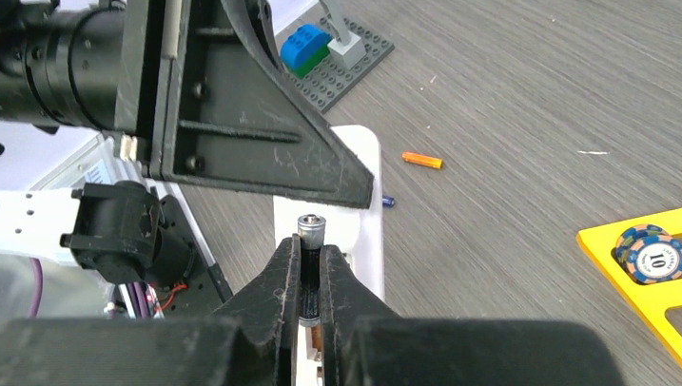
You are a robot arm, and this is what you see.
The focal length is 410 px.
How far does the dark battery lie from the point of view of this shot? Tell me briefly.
It's 13.5 centimeters away.

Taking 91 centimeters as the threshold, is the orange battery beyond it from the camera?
No.

